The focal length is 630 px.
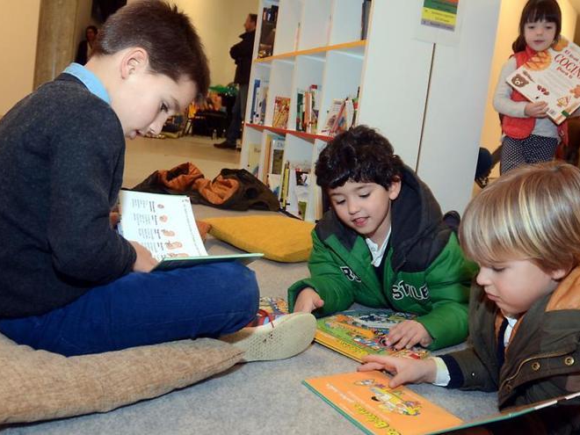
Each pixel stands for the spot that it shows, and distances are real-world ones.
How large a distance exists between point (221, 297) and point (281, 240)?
130 centimetres

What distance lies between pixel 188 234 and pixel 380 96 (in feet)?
5.29

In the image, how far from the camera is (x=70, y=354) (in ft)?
4.21

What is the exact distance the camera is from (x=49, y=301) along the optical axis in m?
1.23

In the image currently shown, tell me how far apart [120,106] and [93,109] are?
0.17 metres

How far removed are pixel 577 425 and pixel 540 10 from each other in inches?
84.3

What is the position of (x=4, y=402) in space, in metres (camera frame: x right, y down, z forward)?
(-0.46, 0.30, 1.03)

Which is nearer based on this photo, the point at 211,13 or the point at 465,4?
the point at 465,4

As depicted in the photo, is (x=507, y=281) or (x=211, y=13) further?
(x=211, y=13)

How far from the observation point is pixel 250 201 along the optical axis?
12.2 ft

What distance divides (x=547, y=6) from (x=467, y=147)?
83 centimetres

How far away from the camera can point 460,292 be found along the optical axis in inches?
69.5

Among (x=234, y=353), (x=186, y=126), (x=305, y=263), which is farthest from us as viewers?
(x=186, y=126)

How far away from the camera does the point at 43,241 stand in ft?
3.80

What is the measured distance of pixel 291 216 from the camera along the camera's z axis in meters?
3.70

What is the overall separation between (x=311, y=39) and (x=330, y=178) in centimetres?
247

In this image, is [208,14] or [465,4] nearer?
[465,4]

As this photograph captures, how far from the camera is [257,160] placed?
4.78 m

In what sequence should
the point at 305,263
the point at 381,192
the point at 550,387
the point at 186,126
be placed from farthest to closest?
the point at 186,126
the point at 305,263
the point at 381,192
the point at 550,387

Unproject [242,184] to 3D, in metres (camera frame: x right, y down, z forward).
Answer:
(-0.28, -0.20, 3.73)

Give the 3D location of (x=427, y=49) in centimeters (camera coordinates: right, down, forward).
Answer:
(69, -84, 311)

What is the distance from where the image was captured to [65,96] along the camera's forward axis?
1.12m

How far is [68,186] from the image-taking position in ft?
3.48
